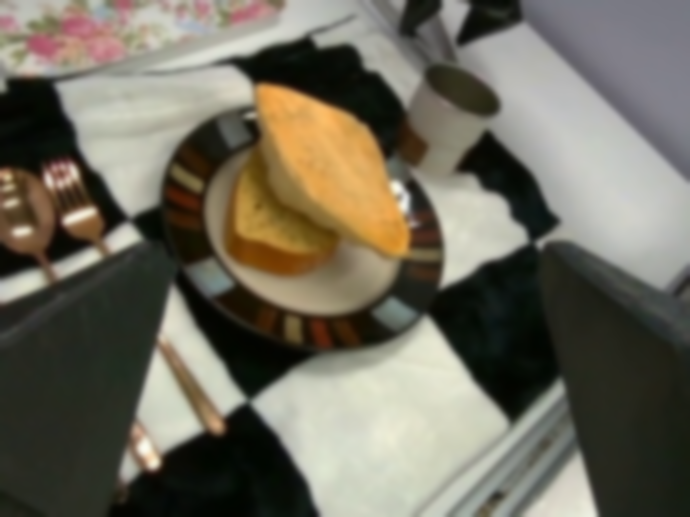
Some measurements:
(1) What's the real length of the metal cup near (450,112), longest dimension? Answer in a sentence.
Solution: The object referred to as the metal cup near (450,112) is roughly 0.104 m long.
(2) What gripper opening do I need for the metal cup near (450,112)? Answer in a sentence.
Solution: A gripper closing on the metal cup near (450,112) needs an opening of about 0.070 m.
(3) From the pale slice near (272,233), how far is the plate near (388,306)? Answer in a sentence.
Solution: Going straight from the pale slice near (272,233) to the plate near (388,306) covers 0.100 m.
